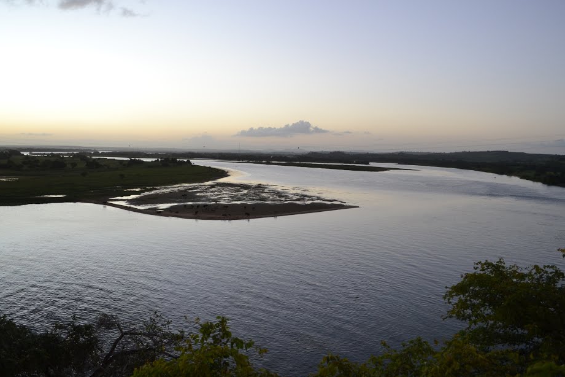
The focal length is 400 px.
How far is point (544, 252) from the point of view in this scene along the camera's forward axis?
37.7 m

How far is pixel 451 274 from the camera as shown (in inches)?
1228

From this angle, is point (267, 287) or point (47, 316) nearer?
point (47, 316)

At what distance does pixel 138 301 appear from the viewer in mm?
25244

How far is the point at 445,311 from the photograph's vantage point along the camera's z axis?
24.6 metres

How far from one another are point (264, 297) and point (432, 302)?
11034 mm

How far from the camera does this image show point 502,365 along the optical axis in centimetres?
1172

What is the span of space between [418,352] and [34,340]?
535 inches

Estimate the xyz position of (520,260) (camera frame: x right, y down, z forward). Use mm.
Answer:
(21041, 6328, 35194)

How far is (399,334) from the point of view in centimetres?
2158

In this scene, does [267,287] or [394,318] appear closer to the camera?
[394,318]

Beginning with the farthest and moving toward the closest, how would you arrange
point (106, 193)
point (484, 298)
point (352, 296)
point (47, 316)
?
point (106, 193)
point (352, 296)
point (47, 316)
point (484, 298)

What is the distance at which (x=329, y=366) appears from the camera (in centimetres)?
1017

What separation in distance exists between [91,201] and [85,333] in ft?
186

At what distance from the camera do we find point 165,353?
13880mm

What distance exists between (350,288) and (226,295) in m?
8.75

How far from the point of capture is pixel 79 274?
29821 millimetres

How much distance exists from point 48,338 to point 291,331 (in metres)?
11.9

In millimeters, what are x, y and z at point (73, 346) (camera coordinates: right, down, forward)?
(-8280, 6254, 15719)

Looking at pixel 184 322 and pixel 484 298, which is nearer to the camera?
pixel 484 298

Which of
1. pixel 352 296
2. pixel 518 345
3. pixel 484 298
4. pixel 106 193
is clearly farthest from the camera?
pixel 106 193

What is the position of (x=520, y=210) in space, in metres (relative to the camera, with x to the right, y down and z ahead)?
(38.81, 3.67, 64.75)

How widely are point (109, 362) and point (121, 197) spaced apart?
62197mm
